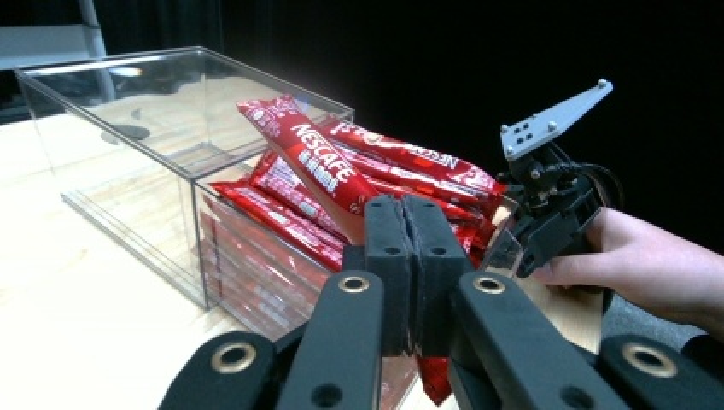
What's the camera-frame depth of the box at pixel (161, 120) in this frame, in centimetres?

about 36.0cm

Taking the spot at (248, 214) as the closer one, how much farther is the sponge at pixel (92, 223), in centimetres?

I don't see any sponge in this image.

